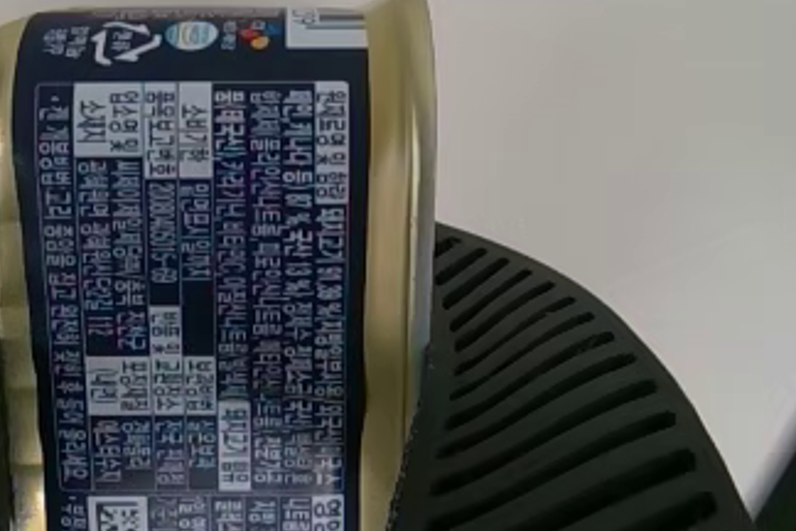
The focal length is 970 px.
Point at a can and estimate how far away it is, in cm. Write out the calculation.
Location: (207, 180)
Endpoints: (0, 368), (426, 341)
Size in the image = √((426 − 0)² + (368 − 341)²) = 427 px
True size ≈ 4.5 cm
Distance = focal length × true size ÷ size in the image = 970 × 4.5 ÷ 427 = 10.2 cm
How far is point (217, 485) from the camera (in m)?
0.11
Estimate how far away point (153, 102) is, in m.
0.10
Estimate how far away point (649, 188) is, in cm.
25.6
